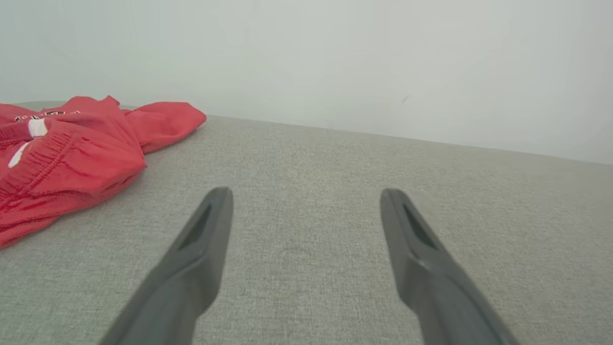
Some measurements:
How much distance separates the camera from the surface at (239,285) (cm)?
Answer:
About 22.5 centimetres.
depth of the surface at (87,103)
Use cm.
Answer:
About 37.5 centimetres.
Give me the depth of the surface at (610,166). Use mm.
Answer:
About 530 millimetres.
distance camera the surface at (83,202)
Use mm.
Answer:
About 251 millimetres.
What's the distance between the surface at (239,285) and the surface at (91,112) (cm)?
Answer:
About 23.3 centimetres.
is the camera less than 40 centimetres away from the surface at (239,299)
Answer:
Yes.
